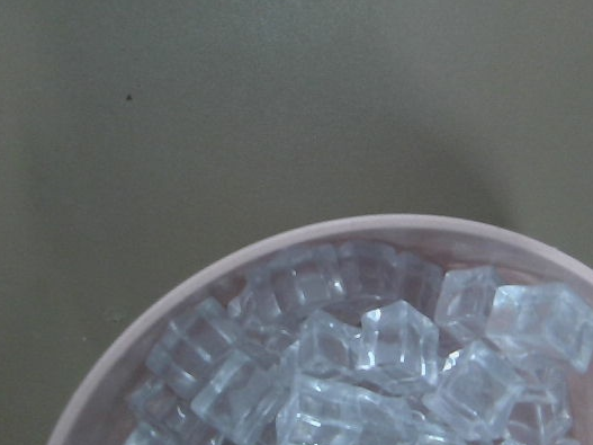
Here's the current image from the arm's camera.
pixel (576,91)/pixel (549,406) farther from lens = Pixel (576,91)
distance from pixel (250,44) to pixel (325,426) = 6.2 in
pixel (325,426) distance from viewpoint = 7.0 in
camera-to-pixel (513,16) distance = 9.2 in
